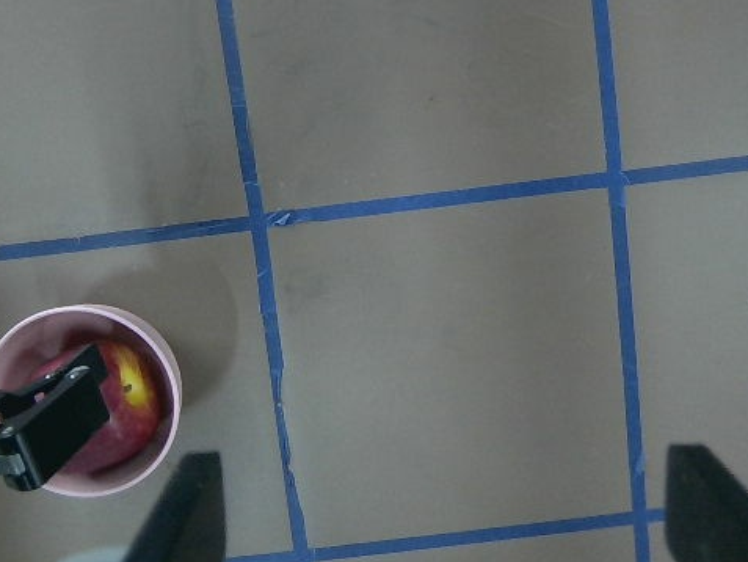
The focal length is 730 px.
the apple at (129, 390) forward offset from the gripper tips along the gripper's axis (mm):
276
sideways offset of the bowl at (54, 330) from fingertips (mm):
227 left
the apple at (129, 390) left-right relation to gripper:
left
the bowl at (54, 330) z-depth (mm):
466
